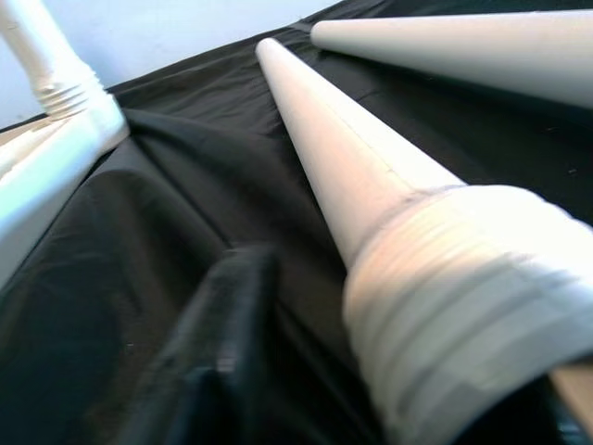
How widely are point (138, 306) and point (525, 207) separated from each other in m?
0.104

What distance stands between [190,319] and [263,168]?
92mm

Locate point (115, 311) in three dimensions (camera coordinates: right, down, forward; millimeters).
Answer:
(-54, 28, 110)

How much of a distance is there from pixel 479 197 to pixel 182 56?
1.711 ft

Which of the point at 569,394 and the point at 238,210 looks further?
the point at 238,210

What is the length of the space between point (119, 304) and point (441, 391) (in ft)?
0.326

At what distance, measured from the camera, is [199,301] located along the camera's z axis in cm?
7.4

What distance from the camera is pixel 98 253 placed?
5.07 inches

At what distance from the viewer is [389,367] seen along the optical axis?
0.050 m

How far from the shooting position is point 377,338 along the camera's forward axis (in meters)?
0.054

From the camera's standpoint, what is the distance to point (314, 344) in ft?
0.301

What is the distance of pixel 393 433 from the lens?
48mm

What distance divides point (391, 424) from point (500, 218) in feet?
0.113

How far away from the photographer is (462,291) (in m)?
0.056

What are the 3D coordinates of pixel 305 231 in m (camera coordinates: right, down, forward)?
(0.003, 0.005, 0.122)

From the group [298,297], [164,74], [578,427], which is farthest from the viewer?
[164,74]

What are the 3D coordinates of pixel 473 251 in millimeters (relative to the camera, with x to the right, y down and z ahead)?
(26, 5, 56)

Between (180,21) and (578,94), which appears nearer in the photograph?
(578,94)

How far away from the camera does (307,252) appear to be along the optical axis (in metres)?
0.115

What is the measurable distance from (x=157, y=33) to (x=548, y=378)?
0.558 m

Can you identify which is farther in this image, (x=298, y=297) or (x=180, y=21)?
(x=180, y=21)

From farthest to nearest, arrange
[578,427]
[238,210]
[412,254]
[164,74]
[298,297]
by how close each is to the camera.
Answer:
[164,74] > [238,210] > [298,297] > [412,254] > [578,427]

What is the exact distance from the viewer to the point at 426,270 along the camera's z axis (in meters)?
0.058
